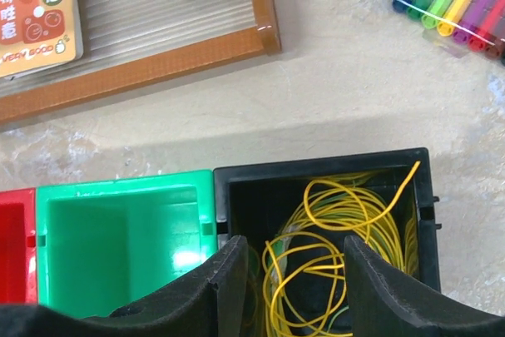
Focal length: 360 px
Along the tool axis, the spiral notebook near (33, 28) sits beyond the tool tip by 219 mm.
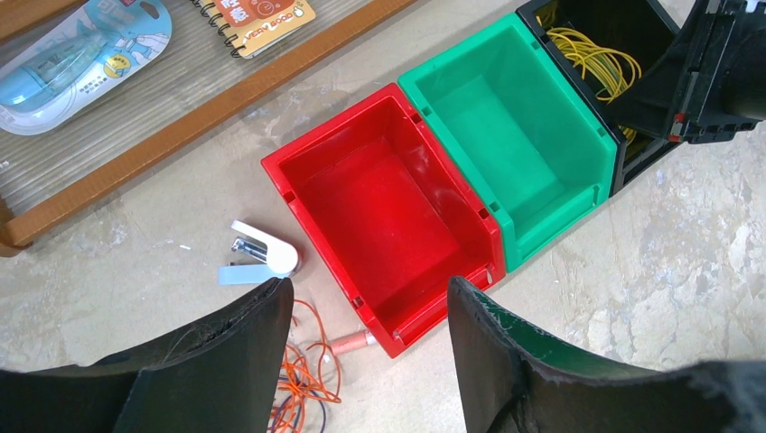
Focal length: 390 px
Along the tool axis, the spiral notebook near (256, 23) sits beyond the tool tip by 284 mm.
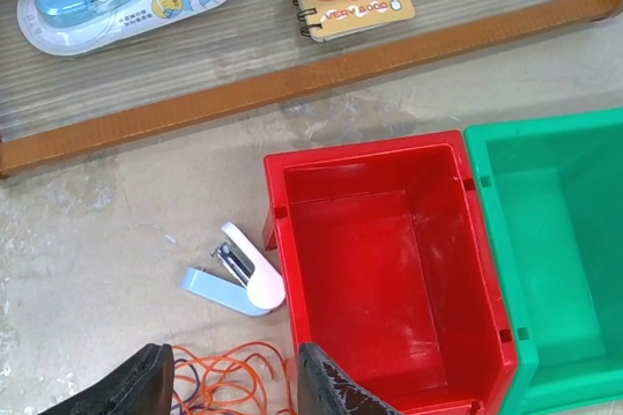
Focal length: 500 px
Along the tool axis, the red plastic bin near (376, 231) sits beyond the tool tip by 181 mm.
